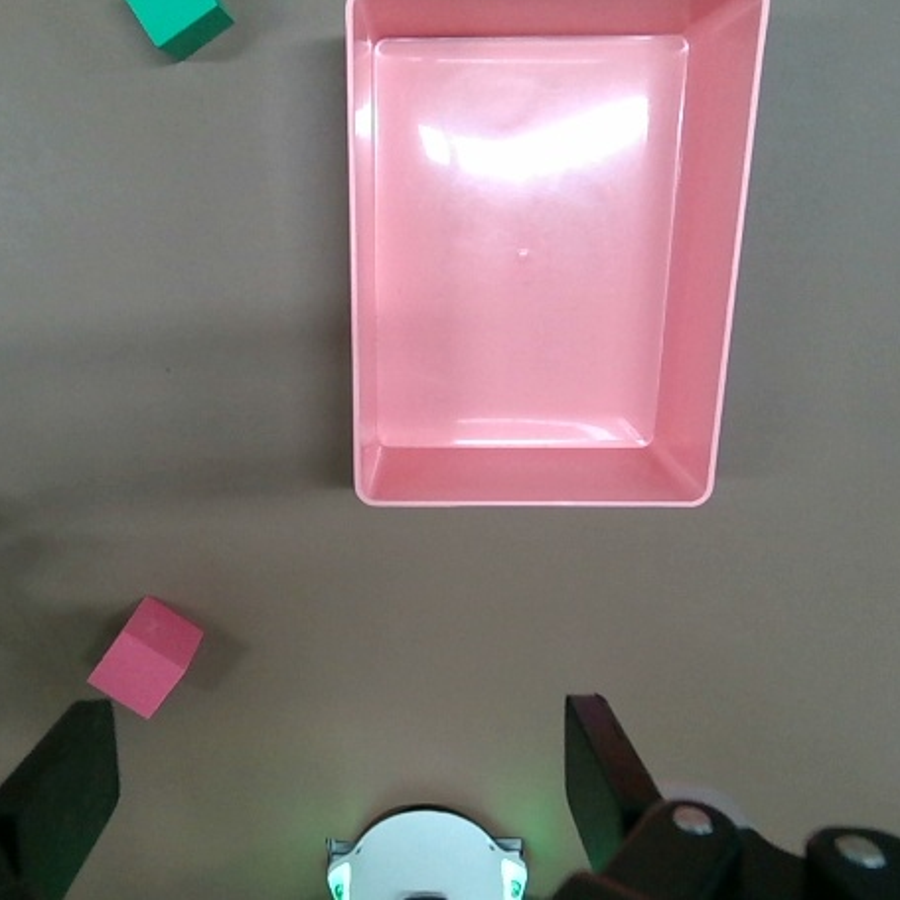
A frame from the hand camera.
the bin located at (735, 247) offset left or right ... Right by 227 mm
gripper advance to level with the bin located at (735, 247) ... 323 mm
